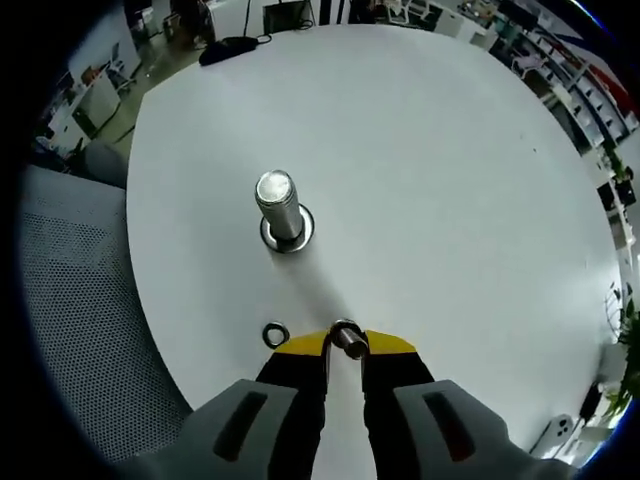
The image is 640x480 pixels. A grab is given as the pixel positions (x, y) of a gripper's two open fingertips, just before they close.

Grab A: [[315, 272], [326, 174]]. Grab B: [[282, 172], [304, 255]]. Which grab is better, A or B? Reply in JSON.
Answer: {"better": "B", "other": "slips"}

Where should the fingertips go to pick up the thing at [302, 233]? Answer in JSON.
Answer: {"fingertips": [[250, 230], [317, 202]]}

